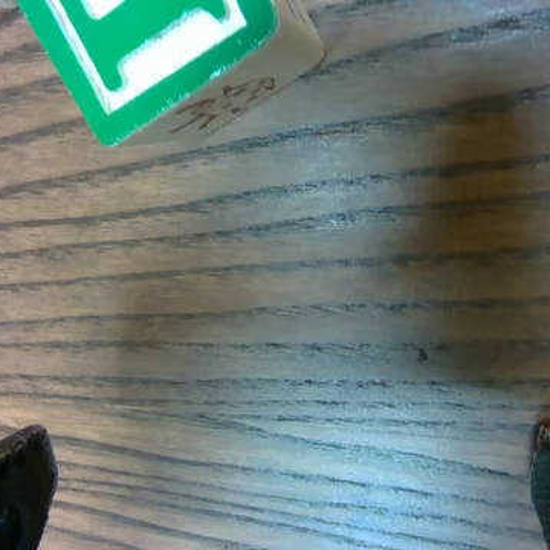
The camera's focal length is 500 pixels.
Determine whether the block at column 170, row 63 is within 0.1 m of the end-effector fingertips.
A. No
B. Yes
B. Yes
